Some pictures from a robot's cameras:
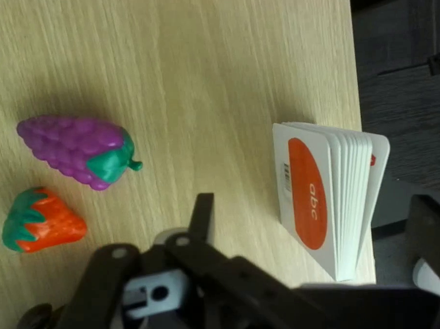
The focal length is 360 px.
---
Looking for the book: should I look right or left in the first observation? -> right
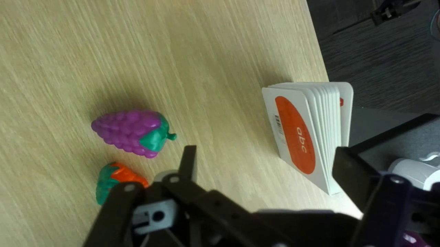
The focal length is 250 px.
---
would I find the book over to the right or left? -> right
